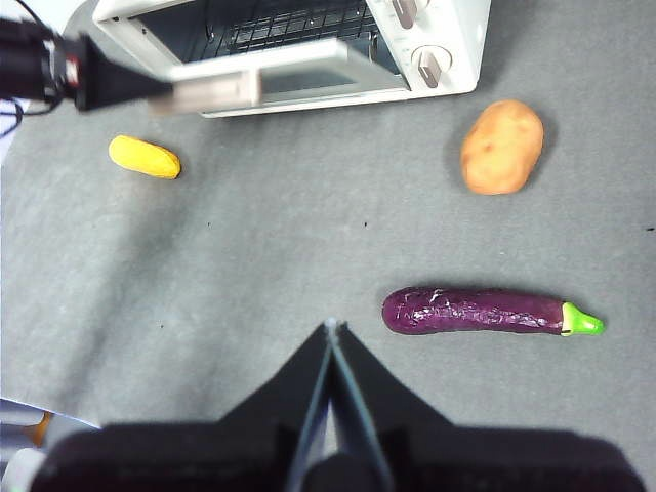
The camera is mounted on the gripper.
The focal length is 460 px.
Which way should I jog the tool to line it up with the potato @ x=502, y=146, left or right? Looks like right.
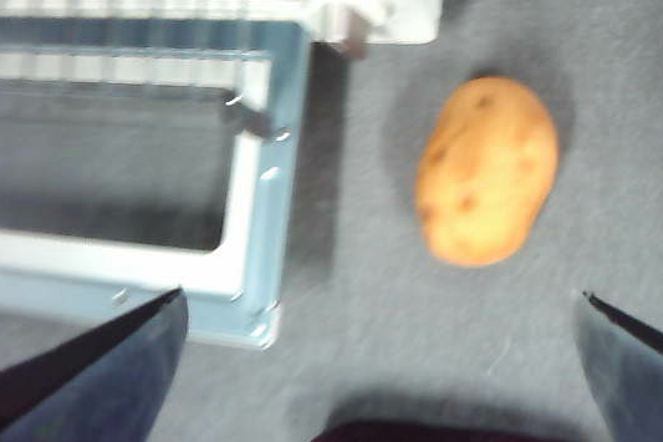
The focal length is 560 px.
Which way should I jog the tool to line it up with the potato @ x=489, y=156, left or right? Looks like right.
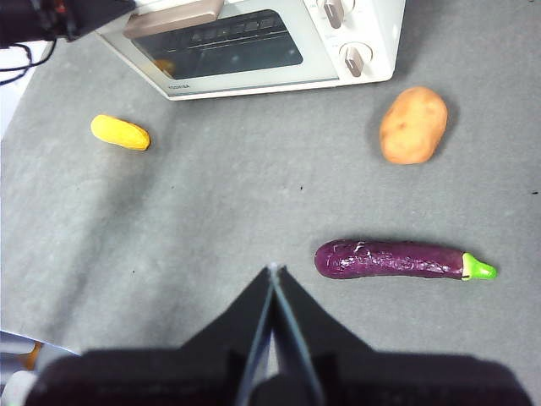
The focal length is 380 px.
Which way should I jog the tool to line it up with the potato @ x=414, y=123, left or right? Looks like right.
